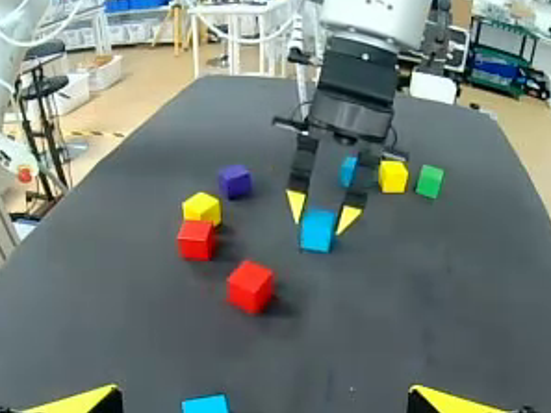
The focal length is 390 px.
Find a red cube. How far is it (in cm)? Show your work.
Pixel: (253, 282)
Opposite edges: (239, 308), (261, 265)
Size in pixels = sqrt((261 - 239)**2 + (308 - 265)**2) = 48 px
Physical size ~ 4.3 cm
Distance from the camera = focal length * physical size / size in pixels = 390 * 4.3 / 48 = 34.9 cm
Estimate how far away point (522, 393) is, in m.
0.283
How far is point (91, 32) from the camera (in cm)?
360.4
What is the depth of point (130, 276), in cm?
37.7
